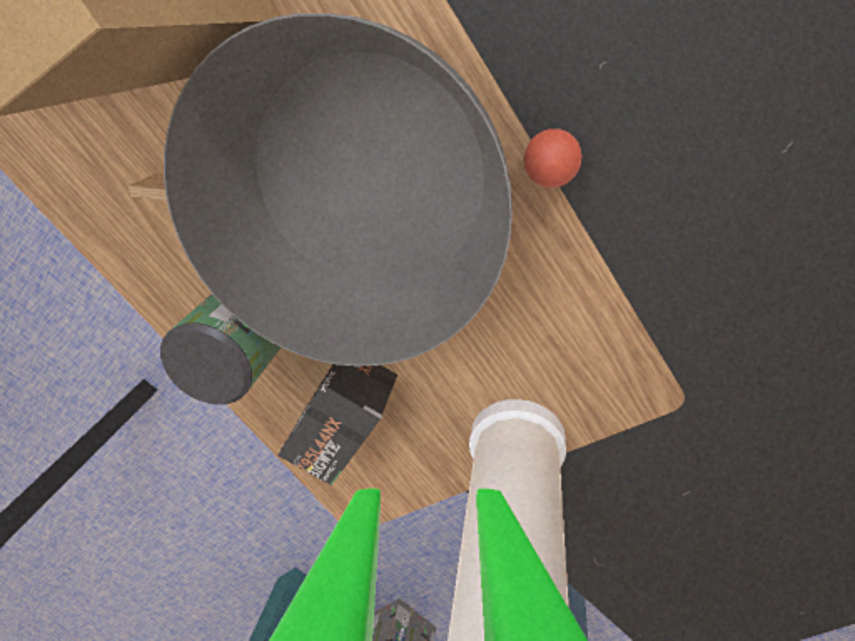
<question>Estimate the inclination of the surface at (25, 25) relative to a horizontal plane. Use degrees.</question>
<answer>0</answer>
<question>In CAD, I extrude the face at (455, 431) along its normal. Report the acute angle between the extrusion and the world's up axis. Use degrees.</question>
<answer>0</answer>
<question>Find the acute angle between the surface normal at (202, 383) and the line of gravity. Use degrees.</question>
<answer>0</answer>
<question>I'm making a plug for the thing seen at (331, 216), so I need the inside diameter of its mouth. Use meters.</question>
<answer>0.23</answer>
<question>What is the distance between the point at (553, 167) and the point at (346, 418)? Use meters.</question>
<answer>0.26</answer>
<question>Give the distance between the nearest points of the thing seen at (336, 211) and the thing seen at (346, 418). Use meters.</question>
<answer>0.05</answer>
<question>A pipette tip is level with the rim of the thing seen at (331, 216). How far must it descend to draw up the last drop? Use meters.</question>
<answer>0.09</answer>
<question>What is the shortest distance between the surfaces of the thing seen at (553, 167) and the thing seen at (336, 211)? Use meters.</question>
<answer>0.02</answer>
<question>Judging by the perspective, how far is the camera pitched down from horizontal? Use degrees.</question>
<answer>59</answer>
